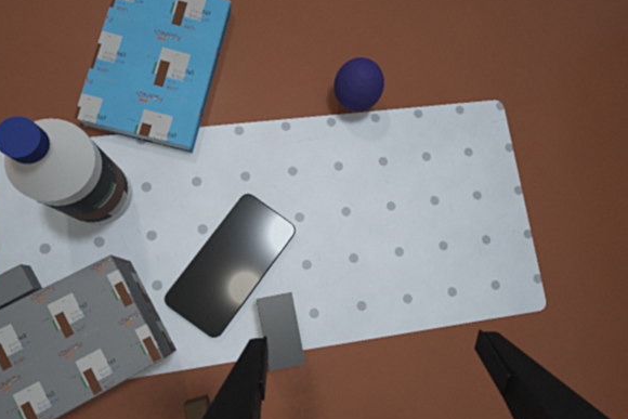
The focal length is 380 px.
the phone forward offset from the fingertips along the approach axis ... 23.5 cm
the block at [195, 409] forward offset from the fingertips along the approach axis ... 13.8 cm
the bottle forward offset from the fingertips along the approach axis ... 17.5 cm
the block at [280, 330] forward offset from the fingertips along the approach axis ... 18.0 cm
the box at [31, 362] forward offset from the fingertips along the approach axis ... 12.6 cm
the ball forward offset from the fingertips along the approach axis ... 32.3 cm
